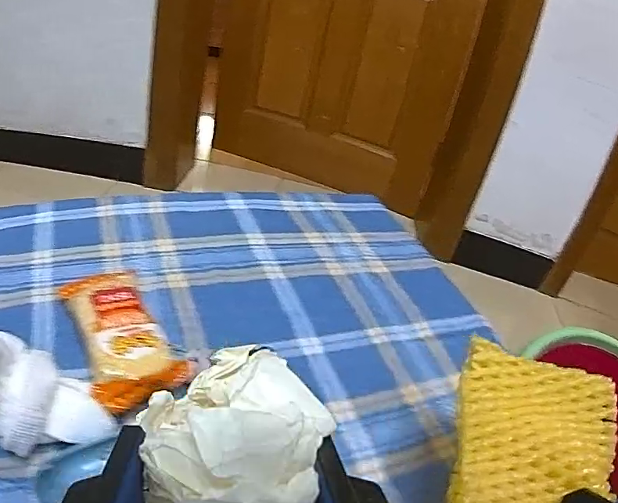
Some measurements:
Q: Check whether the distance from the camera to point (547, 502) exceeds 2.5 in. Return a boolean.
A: True
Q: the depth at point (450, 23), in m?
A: Maybe 1.295 m.
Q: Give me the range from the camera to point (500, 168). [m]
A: 1.307 m from the camera.
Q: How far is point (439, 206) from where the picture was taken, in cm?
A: Point (439, 206) sits about 142.0 cm away.
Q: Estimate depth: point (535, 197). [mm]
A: Its depth is about 1342 mm.
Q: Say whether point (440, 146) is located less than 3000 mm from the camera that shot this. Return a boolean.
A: True
